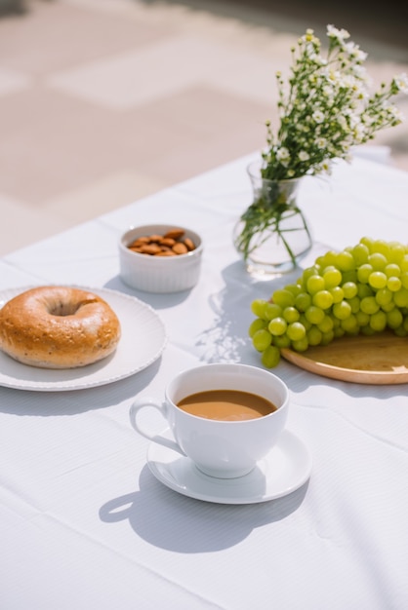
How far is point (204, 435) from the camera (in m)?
1.043
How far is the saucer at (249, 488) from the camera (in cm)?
106.0
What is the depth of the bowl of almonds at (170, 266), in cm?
136.4
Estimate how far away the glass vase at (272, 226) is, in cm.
140.3
